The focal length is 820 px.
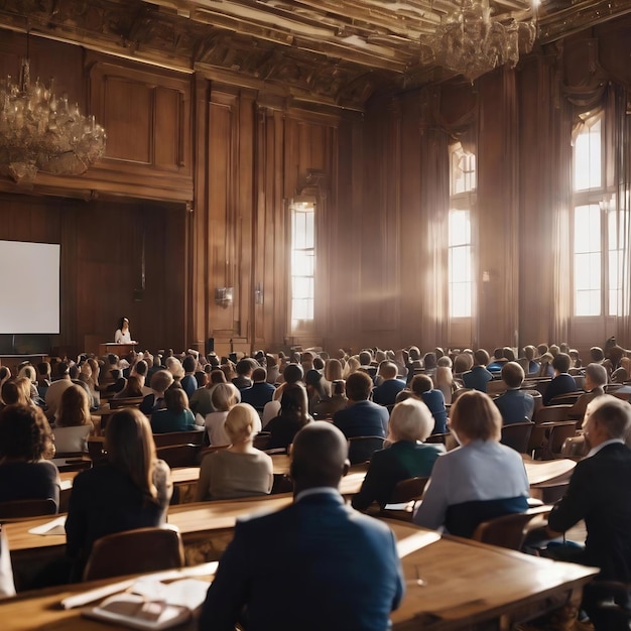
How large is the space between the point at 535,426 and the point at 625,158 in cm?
972

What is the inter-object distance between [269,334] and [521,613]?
15732 millimetres

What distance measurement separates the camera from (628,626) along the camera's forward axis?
2561 mm

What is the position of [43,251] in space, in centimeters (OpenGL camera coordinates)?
(-565, 133, -1705)

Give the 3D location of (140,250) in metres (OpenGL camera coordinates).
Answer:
(-3.93, 1.46, -18.41)

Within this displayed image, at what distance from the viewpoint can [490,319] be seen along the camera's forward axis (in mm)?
16234

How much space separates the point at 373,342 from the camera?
18875 mm

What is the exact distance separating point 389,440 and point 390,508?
408 millimetres

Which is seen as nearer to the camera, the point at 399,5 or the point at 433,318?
the point at 399,5

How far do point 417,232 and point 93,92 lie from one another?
734 centimetres

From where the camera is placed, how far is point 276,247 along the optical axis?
17938mm

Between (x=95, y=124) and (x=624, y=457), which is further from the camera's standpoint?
(x=95, y=124)

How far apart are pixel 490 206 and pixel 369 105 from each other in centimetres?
447

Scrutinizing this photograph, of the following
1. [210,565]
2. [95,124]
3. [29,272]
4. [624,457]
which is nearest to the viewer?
[210,565]

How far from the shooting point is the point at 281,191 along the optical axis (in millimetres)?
18078

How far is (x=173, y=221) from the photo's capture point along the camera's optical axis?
58.0ft

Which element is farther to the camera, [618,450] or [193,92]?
[193,92]

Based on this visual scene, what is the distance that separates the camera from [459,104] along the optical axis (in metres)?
17.1

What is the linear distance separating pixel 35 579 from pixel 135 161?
13.9m

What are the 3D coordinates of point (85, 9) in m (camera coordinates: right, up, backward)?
(-4.14, 5.50, -14.73)

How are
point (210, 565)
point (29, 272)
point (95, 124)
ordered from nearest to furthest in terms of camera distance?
point (210, 565)
point (95, 124)
point (29, 272)

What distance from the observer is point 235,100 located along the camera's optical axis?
17.3 m

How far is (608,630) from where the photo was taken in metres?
2.62
